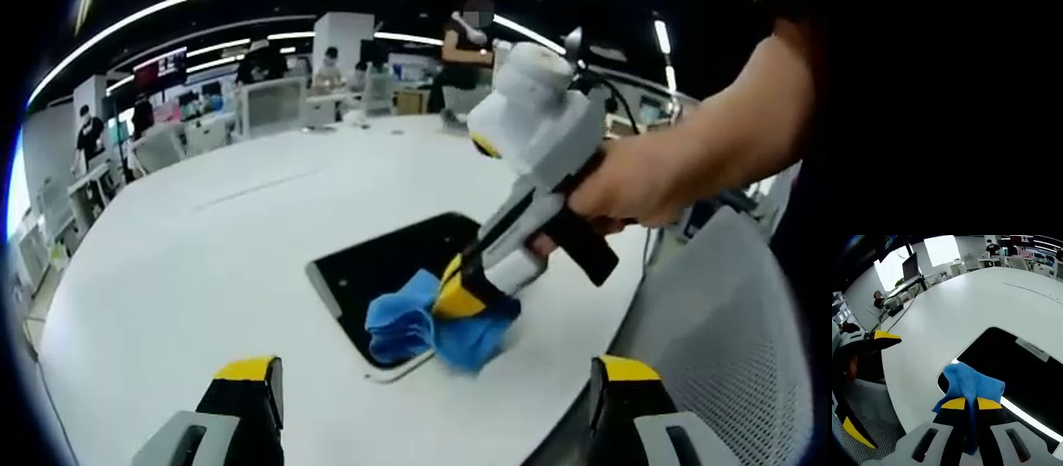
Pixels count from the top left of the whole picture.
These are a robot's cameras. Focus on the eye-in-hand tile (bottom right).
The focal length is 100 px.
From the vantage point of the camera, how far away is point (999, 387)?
0.346 ft

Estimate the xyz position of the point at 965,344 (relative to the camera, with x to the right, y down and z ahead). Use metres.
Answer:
(0.035, -0.012, 0.194)

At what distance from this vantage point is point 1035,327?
0.503 feet

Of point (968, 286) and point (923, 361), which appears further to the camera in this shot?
point (968, 286)

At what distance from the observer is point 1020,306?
0.21 metres

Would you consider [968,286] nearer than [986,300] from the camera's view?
No

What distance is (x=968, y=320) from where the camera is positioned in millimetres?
239

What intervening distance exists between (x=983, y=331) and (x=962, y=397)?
14.2 centimetres

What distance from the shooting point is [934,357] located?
0.20 m

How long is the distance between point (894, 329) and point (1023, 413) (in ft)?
1.54

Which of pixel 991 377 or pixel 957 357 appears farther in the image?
pixel 957 357

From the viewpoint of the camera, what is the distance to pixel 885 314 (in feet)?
7.24

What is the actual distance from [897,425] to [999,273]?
0.90 meters

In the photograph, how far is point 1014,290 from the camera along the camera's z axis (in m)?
0.27

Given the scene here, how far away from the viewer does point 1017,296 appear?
243 mm

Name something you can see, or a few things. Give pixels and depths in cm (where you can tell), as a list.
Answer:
- blue cloth (970, 384): 11.5 cm
- dark mirror (1028, 379)
- bright window (941, 248)

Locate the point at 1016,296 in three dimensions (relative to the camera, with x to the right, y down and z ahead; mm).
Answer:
(220, -187, 246)

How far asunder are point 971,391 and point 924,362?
0.404 ft
